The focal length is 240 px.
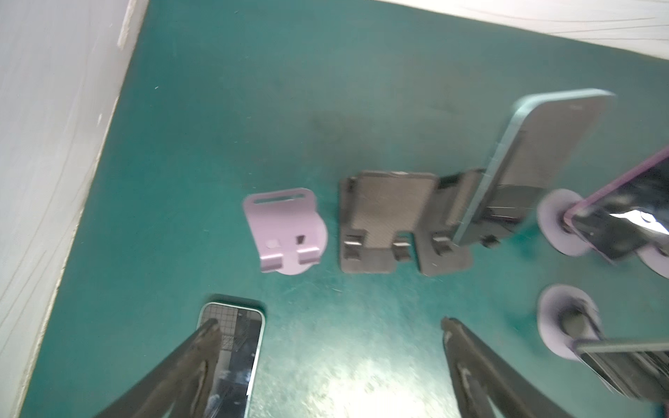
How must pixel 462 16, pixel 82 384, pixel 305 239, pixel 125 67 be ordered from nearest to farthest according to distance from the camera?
pixel 305 239 < pixel 82 384 < pixel 125 67 < pixel 462 16

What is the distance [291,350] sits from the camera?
10.95 inches

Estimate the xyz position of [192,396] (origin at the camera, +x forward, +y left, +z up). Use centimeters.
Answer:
(8.0, 4.8, -5.8)

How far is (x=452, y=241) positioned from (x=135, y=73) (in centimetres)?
45.5

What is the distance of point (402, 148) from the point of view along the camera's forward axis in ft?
1.083

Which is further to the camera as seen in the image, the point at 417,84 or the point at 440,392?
the point at 417,84

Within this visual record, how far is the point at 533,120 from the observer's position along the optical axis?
0.526 ft

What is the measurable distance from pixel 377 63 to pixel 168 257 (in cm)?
37.6

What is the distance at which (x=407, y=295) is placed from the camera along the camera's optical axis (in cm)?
30.0

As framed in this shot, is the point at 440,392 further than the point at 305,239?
Yes

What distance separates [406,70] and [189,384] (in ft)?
1.317

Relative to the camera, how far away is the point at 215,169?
0.303 meters

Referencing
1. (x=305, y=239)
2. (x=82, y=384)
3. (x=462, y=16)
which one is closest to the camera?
(x=305, y=239)

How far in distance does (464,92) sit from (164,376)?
0.431m

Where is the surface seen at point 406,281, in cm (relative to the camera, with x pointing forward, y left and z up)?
(30.2, -9.0, -8.5)

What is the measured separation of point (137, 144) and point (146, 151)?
0.053 feet

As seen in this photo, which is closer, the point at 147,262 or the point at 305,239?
the point at 305,239

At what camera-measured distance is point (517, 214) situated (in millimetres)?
234

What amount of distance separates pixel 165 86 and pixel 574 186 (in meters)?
0.596

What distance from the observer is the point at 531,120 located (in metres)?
0.160

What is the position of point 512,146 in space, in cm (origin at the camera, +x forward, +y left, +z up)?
(17.2, -13.0, 4.3)

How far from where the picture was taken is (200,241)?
288 mm

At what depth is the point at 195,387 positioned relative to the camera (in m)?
0.081
